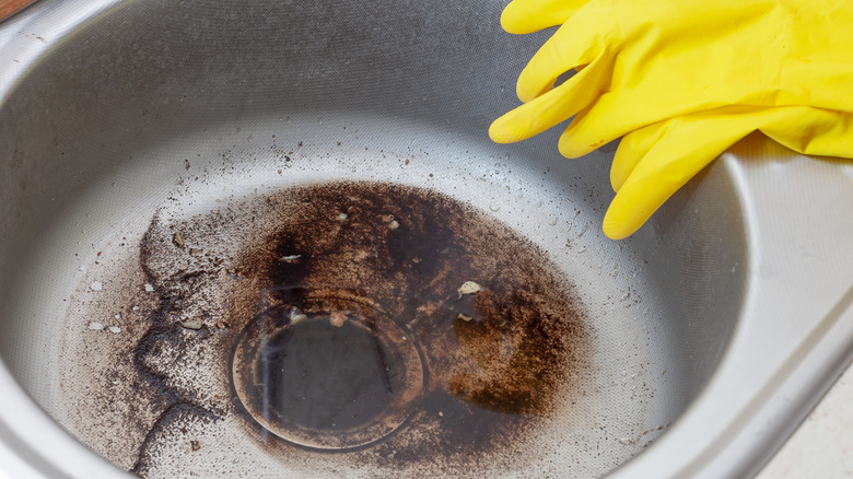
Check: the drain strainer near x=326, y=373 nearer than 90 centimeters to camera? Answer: yep
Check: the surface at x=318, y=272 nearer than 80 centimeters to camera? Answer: yep
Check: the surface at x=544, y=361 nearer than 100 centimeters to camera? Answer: yep
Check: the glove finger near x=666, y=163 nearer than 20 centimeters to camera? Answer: nope
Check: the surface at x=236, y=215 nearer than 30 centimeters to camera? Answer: nope
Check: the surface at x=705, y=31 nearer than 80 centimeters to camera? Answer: yep
